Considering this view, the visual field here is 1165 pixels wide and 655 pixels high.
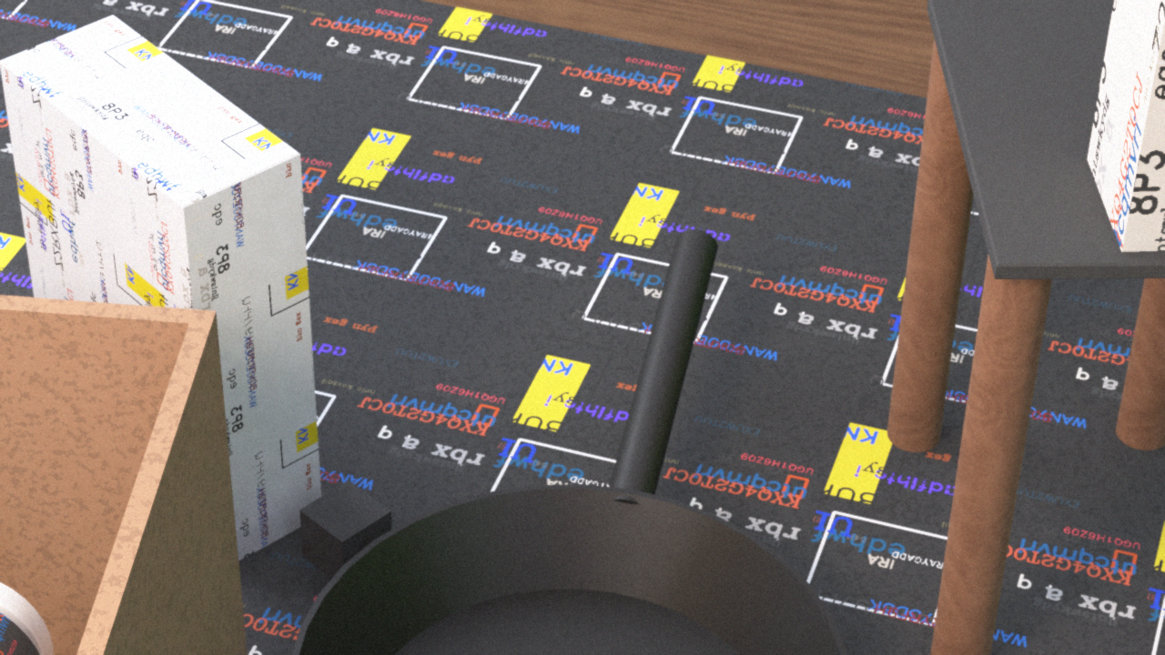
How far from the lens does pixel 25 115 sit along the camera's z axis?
1176 mm

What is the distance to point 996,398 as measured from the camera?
1.071m

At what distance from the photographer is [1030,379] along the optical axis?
3.505 ft

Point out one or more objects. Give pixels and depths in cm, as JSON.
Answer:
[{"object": "block", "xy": [341, 526], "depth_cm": 120.6}]

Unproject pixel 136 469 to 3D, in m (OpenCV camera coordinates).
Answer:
(-0.182, 0.058, 1.070)

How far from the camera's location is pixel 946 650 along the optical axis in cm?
116.7

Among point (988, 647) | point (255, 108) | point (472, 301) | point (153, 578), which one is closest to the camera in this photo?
point (153, 578)

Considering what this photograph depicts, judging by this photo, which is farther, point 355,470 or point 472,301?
point 472,301

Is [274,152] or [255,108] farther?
[255,108]

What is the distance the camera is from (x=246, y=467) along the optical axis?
3.935 feet

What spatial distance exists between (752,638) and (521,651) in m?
0.104

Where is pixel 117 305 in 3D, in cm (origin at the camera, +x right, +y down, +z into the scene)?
(-18.2, -0.9, 102.6)

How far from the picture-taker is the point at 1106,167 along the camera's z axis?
104.3 cm

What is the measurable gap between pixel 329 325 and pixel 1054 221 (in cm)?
46.0

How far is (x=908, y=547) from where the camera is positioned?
1246 mm

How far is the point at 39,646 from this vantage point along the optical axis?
950 millimetres

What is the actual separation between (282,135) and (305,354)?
33.9cm

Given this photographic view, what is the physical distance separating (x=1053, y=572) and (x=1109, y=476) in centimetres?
7.8
